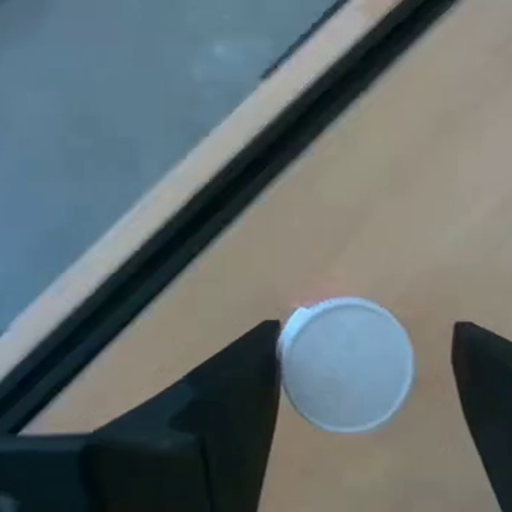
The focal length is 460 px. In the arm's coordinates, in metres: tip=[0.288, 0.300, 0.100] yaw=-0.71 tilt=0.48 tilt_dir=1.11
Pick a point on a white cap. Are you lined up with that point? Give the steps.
White cap: at (346, 354)
Where the gripper would land: (369, 340)
Error right in the image ~ -0.004 m
Error up in the image ~ -0.002 m
Image right, in the arm's axes = (cos(yaw), sin(yaw)) = (cos(-0.71), sin(-0.71)) = (0.758, -0.652)
Image up, in the arm's axes = (-sin(yaw), cos(yaw)) = (0.652, 0.758)
Move = error right * image right + error up * image up = -0.004 * (0.758, -0.652) + (-0.002) * (0.652, 0.758) = (-0.004, 0.001) m
New position = tip + move = (0.288, 0.300) + (-0.004, 0.001) = (0.284, 0.301) m
Distance to move = sqrt((-0.004)**2 + 0.001**2) = 0.004 m
Lined up (within 0.02 m)? 0.004 < 0.02, so yes
